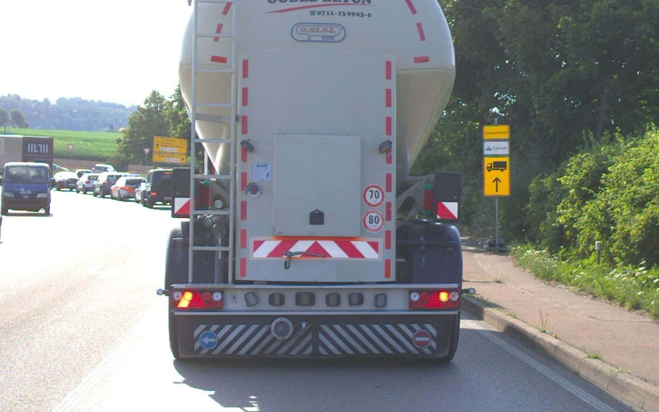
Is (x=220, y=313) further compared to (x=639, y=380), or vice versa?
(x=220, y=313)

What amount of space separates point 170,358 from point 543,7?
26091 mm

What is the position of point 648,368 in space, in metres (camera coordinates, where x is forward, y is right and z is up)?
(11.58, 2.56, -1.30)

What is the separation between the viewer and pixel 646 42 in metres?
34.7

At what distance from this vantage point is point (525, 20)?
113 feet

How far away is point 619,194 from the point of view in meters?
23.6

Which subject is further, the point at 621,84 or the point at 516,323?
the point at 621,84

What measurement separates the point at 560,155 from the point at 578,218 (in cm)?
983

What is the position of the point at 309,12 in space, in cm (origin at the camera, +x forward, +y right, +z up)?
(1228, -17, 163)

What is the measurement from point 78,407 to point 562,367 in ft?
15.1

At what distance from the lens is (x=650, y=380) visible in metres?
10.8

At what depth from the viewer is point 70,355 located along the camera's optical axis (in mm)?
13130

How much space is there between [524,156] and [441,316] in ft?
86.3

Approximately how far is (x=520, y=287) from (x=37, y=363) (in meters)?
10.5

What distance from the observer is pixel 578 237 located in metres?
26.9

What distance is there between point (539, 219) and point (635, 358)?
21534 mm

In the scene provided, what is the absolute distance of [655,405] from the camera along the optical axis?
1004cm

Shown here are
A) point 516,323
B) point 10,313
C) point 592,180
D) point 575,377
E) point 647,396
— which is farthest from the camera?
point 592,180

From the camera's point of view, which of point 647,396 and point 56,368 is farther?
point 56,368

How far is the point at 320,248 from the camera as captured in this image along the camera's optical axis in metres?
12.0

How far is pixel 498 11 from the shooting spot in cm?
3358

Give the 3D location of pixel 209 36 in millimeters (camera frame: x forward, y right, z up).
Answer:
(12284, -1017, 1429)

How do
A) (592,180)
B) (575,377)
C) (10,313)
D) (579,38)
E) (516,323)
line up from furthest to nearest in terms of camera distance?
(579,38), (592,180), (10,313), (516,323), (575,377)
